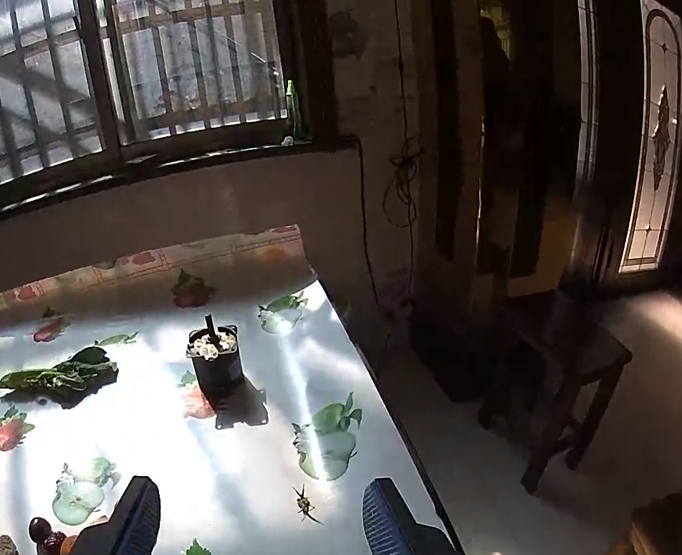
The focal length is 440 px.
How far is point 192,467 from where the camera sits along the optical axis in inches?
15.44

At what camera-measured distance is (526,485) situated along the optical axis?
48.09 inches

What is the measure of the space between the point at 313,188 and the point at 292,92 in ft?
1.083

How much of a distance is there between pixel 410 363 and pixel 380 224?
58.9 centimetres

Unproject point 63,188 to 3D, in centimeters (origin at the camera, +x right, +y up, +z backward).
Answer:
(-85.1, 32.5, -118.2)

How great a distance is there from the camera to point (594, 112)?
171.6 centimetres

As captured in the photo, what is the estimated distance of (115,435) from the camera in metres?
0.425

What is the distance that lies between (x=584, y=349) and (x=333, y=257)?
35.04 inches

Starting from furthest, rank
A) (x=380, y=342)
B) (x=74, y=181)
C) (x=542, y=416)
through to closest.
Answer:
(x=380, y=342) > (x=542, y=416) > (x=74, y=181)

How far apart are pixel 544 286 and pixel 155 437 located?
1429 mm

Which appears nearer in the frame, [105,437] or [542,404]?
[105,437]

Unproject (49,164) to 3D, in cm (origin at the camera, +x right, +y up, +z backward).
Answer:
(-95.3, 44.0, -123.1)

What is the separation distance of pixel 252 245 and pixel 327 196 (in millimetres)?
764

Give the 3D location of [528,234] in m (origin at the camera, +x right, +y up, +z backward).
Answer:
(0.615, 0.164, -1.353)

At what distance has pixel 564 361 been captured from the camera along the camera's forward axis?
103.7 cm

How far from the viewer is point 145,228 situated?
4.229 ft

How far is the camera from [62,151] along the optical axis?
1.234m

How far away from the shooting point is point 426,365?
1748 millimetres

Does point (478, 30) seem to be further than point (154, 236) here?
No

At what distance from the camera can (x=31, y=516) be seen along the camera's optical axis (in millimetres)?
312

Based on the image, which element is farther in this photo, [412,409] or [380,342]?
[380,342]

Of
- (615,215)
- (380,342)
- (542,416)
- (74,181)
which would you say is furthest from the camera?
(615,215)

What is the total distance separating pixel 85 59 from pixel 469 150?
3.956 ft
